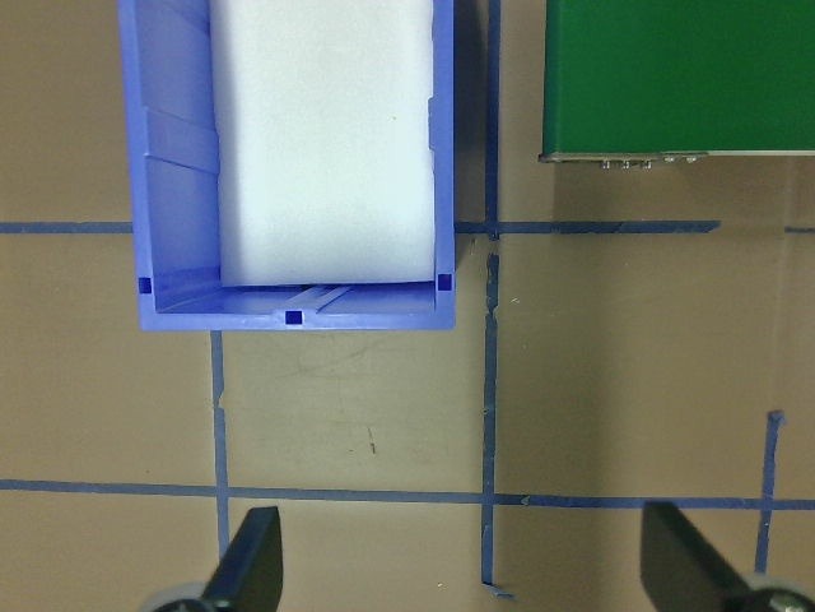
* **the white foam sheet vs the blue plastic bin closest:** The blue plastic bin.
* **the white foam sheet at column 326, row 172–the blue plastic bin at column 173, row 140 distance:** 11.4 centimetres.
